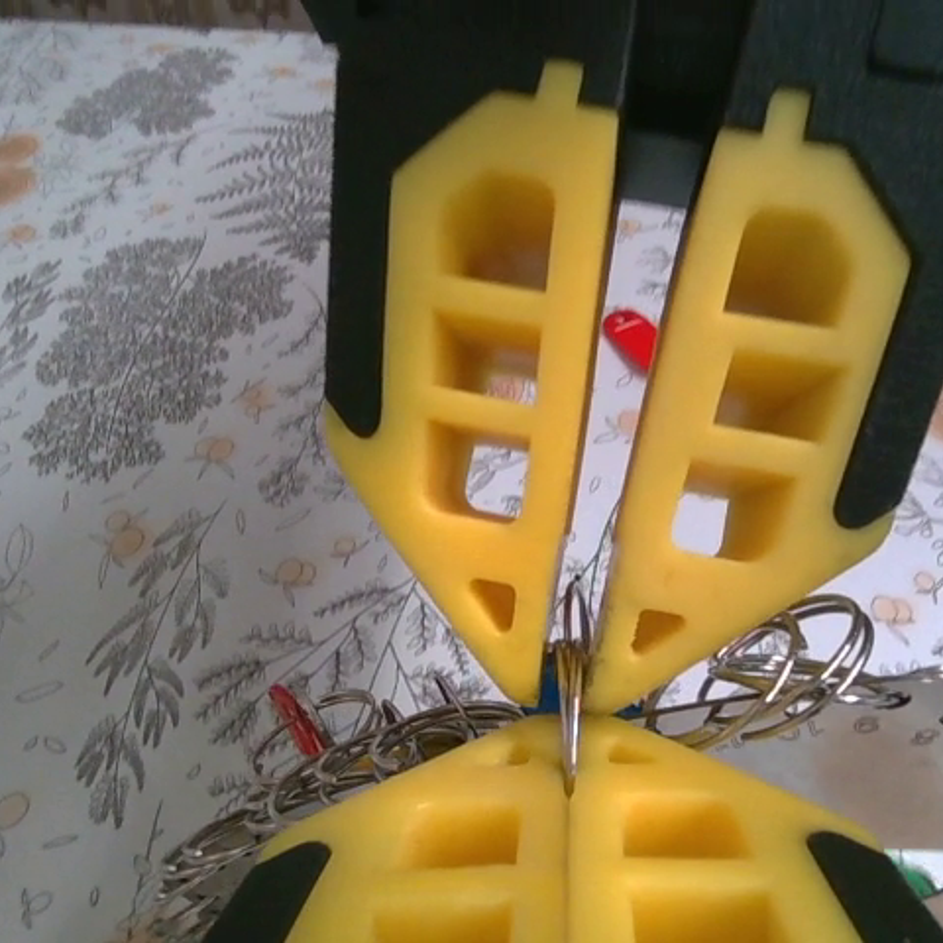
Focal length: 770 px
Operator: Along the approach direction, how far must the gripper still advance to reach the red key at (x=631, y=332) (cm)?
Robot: About 26.2 cm.
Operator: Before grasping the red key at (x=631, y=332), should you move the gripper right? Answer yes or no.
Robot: Yes.
